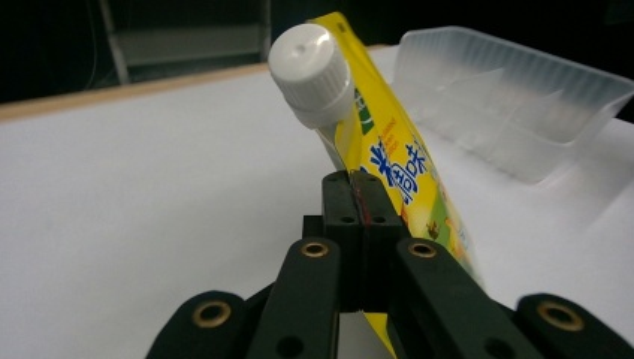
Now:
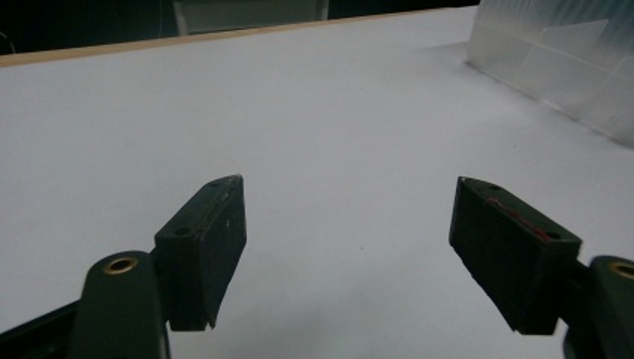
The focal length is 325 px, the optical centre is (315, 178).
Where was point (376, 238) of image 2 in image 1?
hidden
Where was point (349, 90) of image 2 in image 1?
[282, 142]
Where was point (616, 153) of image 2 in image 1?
[516, 189]
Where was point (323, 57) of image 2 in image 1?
[258, 106]
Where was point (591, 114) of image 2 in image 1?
[495, 154]
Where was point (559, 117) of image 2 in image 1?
[472, 156]
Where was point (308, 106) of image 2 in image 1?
[241, 163]
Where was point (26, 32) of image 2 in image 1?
out of view
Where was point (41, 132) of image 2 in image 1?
out of view
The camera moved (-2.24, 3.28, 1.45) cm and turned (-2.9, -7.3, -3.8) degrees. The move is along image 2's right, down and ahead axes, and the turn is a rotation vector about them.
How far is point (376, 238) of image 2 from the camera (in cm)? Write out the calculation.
In image 1: hidden, so can't triangulate
Depth ~ 19.4 cm
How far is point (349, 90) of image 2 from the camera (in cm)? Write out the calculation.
In image 1: (282, 142)
Lens distortion: small
Without the rotation = (282, 142) rotated by (2.9, 7.3, 3.8) degrees = (326, 125)
Shift in y = 125 - 90 = 35 px
Pixels from centre = 125 - 178 = -53 px
Depth = (focal length * move down - pixels from centre * move ahead) / shift = (325 * 3.28 - (-53) * 1.45) / 35 = (1066 - (-76.85)) / 35 = 1142.85 / 35 = 32.7 cm
